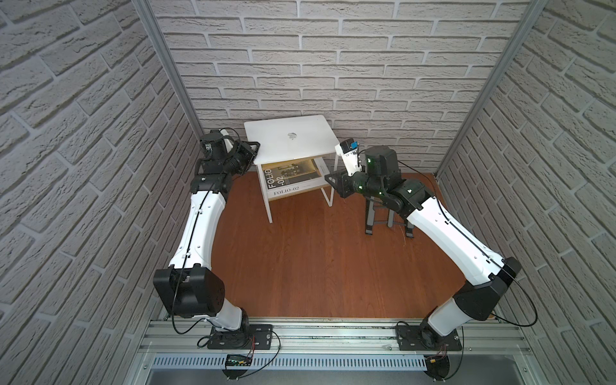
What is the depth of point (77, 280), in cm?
53.2
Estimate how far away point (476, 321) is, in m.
0.468
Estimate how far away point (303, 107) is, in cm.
98.1
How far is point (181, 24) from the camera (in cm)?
75.9
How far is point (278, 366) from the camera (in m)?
0.709
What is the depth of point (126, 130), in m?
0.660
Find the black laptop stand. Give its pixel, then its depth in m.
(371, 205), 1.021 m
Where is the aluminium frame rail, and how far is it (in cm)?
(261, 336), 75.1 cm
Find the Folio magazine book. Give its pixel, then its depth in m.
(297, 177), 0.939 m
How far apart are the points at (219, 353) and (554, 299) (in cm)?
100.1
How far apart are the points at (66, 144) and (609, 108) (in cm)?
120.6
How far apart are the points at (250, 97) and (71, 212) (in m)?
0.675
